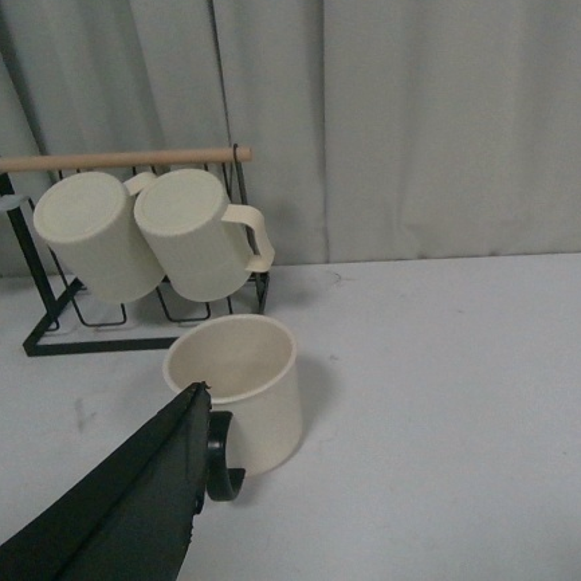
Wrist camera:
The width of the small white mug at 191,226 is 85 millimeters.
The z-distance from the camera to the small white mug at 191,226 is 415 millimeters.
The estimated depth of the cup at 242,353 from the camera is 430 millimeters.
